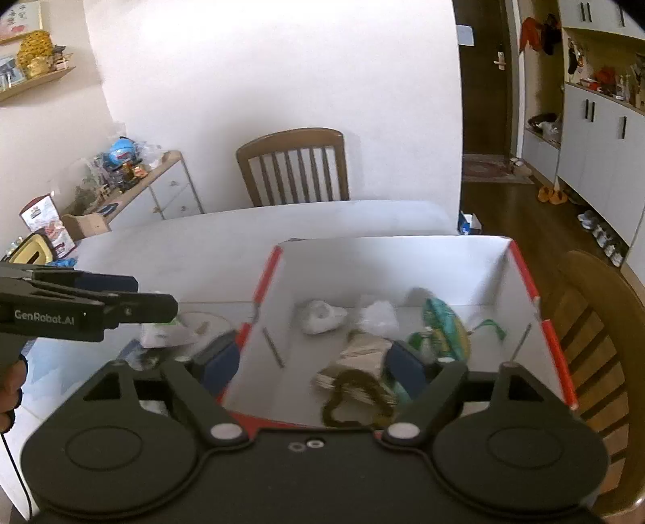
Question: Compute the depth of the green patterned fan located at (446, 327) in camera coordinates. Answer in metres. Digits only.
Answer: 0.28

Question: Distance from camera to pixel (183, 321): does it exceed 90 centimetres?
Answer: no

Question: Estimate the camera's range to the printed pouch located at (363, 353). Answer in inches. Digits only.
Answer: 12

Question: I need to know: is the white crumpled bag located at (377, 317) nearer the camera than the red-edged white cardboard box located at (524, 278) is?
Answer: no

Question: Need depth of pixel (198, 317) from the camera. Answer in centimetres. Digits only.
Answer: 44

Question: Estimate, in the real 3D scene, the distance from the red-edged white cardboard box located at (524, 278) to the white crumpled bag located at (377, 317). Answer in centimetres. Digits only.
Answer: 18

